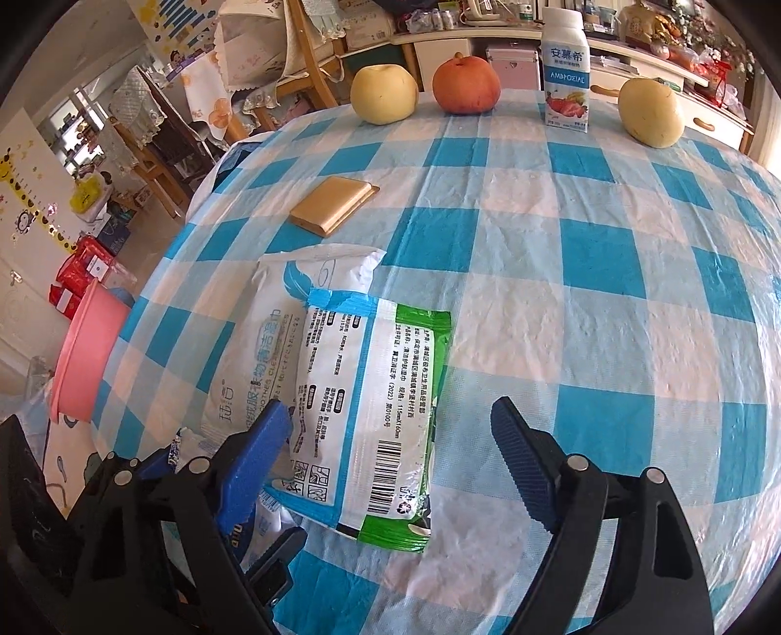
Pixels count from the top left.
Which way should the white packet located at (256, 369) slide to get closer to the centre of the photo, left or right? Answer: right
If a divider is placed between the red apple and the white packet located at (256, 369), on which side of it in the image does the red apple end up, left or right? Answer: right
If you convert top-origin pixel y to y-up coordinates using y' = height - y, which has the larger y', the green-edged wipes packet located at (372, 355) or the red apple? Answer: the red apple
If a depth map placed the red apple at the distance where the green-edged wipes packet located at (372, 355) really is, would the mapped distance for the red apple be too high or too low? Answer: too low
